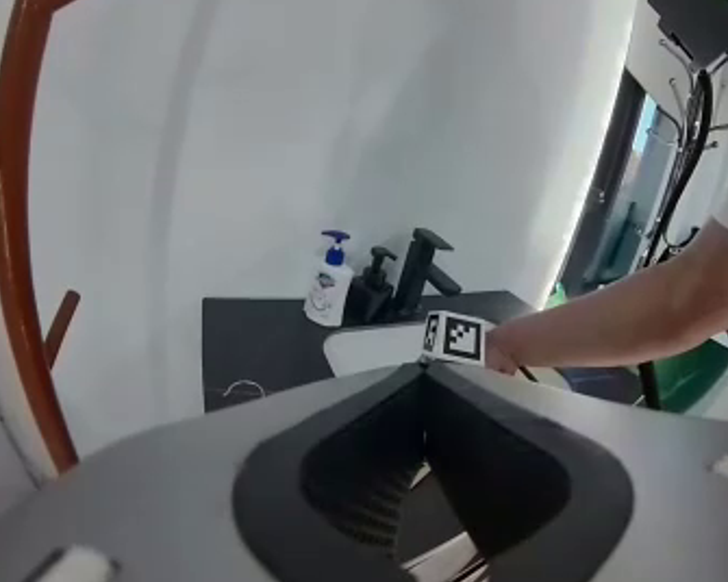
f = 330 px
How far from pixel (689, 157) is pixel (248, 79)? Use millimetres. 1201 millimetres.
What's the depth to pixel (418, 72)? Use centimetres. 50.8 centimetres.
